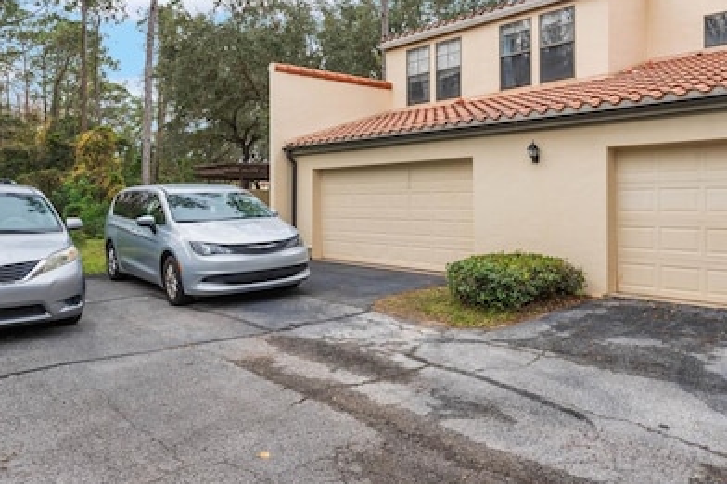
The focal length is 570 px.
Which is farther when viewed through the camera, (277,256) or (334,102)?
(334,102)

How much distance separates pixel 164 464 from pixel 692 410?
351cm

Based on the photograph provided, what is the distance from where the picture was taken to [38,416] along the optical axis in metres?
4.33

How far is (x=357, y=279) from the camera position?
10.1 m

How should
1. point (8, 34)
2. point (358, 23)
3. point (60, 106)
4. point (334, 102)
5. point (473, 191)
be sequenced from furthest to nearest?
point (60, 106) → point (8, 34) → point (358, 23) → point (334, 102) → point (473, 191)

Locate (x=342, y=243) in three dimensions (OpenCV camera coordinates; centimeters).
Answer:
(-42, 1, 1254)

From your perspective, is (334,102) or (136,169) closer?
(334,102)

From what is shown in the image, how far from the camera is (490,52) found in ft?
39.8

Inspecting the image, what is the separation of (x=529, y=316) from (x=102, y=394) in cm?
460

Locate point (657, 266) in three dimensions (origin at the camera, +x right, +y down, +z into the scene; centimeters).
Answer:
(393, 32, 737)

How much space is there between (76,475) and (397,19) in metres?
19.9

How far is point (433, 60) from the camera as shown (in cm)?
1348

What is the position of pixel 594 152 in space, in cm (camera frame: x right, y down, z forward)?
(324, -125, 767)

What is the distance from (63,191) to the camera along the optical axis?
725 inches

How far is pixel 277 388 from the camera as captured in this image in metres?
4.77

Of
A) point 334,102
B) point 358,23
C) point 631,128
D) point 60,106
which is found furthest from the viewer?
point 60,106

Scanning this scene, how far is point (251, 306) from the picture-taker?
796 cm

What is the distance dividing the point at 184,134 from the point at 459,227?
16.1 metres

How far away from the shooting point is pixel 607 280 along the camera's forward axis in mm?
7641

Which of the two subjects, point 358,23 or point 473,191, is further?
point 358,23

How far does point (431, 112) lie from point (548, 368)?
26.0 feet

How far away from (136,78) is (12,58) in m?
6.39

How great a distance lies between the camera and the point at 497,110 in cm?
939
